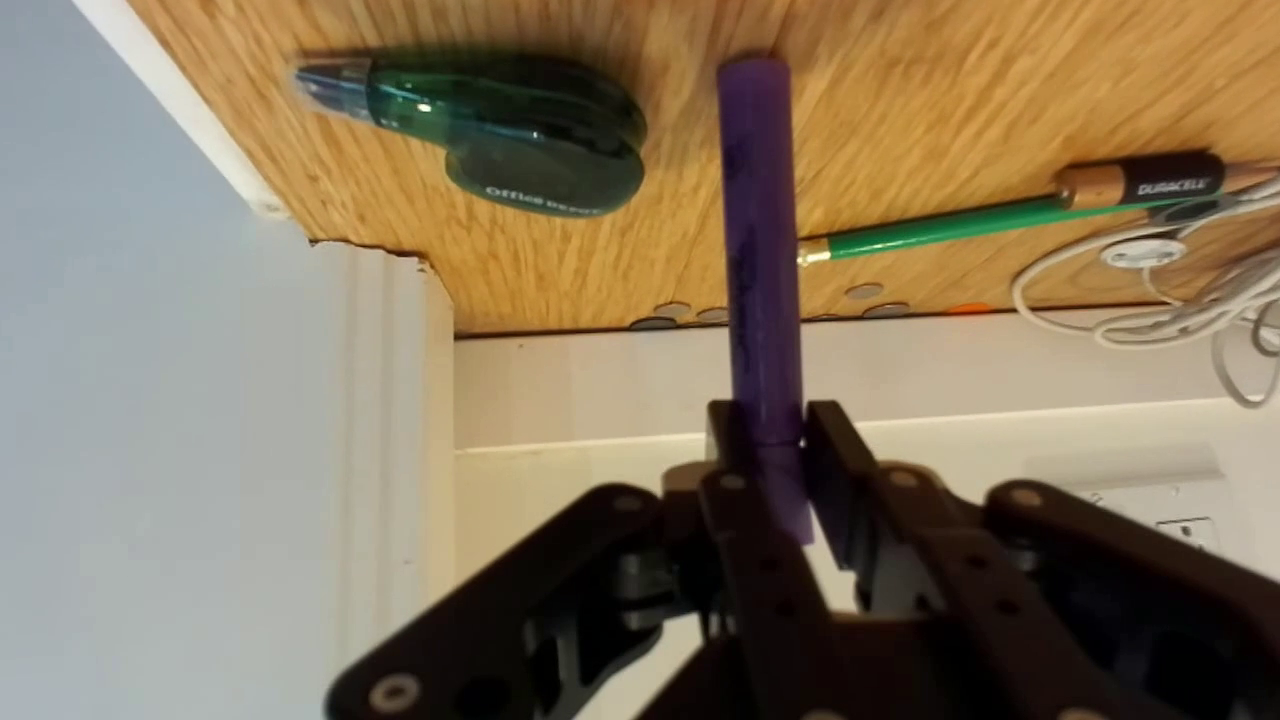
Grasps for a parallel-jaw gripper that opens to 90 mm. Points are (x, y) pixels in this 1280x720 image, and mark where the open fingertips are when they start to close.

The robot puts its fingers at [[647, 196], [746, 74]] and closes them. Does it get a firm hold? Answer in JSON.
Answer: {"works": false, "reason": "misses"}

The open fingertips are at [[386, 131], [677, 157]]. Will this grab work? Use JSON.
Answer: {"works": true}

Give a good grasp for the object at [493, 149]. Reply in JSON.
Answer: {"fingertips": [[464, 196], [638, 18]]}

